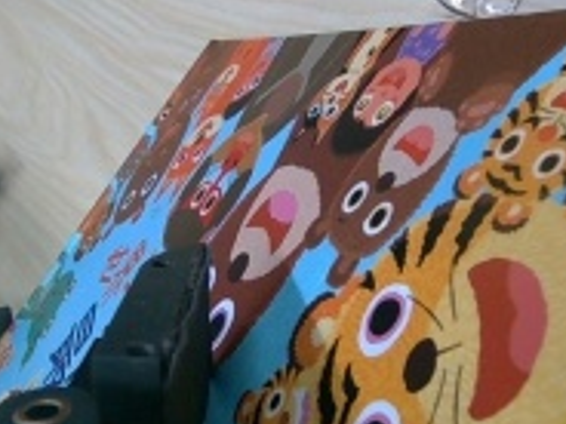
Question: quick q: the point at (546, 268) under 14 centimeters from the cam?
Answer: Yes

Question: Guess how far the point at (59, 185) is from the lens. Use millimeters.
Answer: ~315 millimeters

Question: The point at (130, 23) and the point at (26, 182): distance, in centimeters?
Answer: ~9.4 centimeters

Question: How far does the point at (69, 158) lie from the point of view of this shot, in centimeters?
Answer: ~31.9 centimeters

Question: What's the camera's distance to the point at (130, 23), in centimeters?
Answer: ~33.4 centimeters

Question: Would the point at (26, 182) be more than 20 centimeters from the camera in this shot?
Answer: Yes

